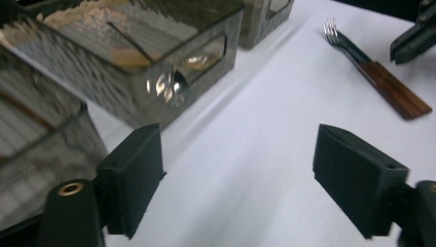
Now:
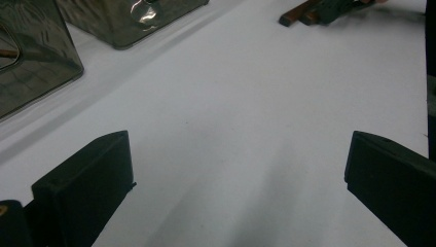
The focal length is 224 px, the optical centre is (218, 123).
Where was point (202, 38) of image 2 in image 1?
[230, 117]
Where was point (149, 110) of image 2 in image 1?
[183, 223]
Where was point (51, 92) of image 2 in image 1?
hidden
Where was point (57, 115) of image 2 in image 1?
hidden
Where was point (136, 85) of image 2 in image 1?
[168, 188]
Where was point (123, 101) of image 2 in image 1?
[157, 210]
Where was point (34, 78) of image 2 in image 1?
hidden
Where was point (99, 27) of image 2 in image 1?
[129, 118]
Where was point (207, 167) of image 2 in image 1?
out of view
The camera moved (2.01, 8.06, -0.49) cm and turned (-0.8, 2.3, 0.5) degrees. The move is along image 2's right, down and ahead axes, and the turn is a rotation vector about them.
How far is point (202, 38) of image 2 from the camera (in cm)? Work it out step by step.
Same point in image 1: (230, 117)
Lens distortion: small
Corrected for the turn = (230, 117) rotated by (0.8, -2.3, -0.5) degrees = (221, 114)
Shift in y = 114 − 38 = 76 px
Pixels from centre = 114 − 123 = -9 px
Depth = (focal length × move down − pixels from centre × move ahead) / shift = (224 × 8.06 − (-9) × (-0.49)) / 76 = (1805.44 − 4.41) / 76 = 1801.03 / 76 = 23.7 cm
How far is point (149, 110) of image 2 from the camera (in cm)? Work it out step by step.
Same point in image 1: (183, 223)
Lens distortion: small
Corrected for the turn = (183, 223) rotated by (0.8, -2.3, -0.5) degrees = (175, 220)
Shift in y = 220 − 110 = 110 px
Pixels from centre = 220 − 123 = 97 px
Depth = (focal length × move down − pixels from centre × move ahead) / shift = (224 × 8.06 − 97 × (-0.49)) / 110 = (1805.44 − (-47.53)) / 110 = 1852.97 / 110 = 16.8 cm
